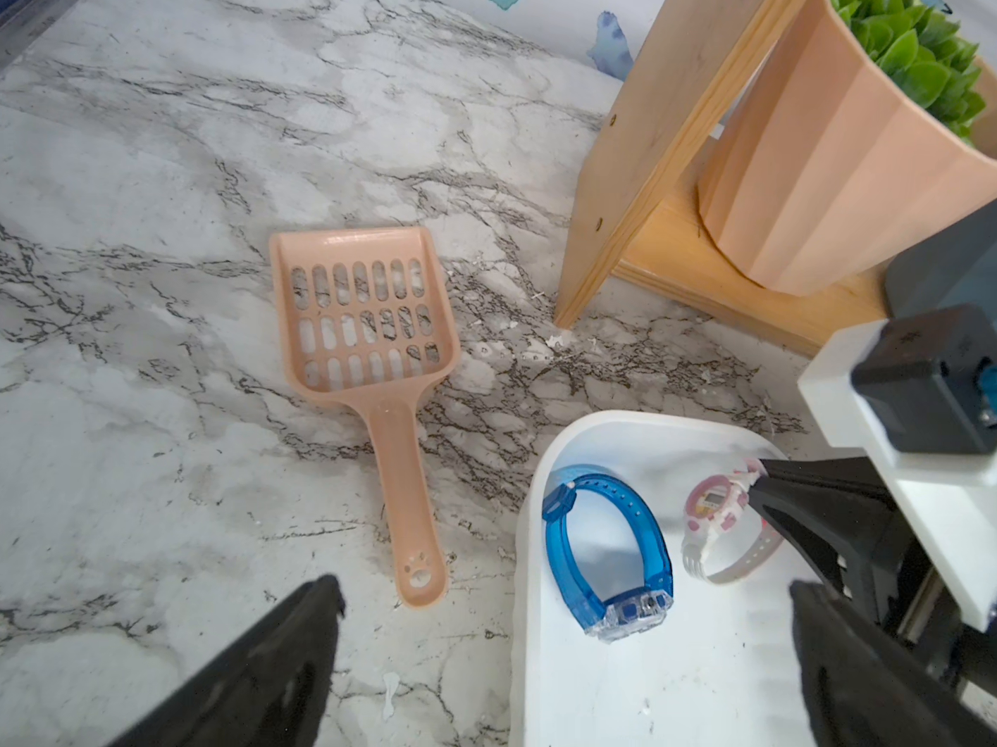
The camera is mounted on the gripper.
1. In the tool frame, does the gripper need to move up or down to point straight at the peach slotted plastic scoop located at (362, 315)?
To aim directly at the peach slotted plastic scoop located at (362, 315), the end effector must shift, in its own frame, down.
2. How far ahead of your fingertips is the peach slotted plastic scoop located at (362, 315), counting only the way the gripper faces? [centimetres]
The peach slotted plastic scoop located at (362, 315): 19.3 cm.
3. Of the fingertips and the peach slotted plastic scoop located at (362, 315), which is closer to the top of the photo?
The peach slotted plastic scoop located at (362, 315) is nearer the top of the photo than the fingertips.
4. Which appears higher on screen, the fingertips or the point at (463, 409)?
The point at (463, 409) is higher in the picture.
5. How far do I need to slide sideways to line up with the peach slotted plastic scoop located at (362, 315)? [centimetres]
About 11.7 cm to the left.
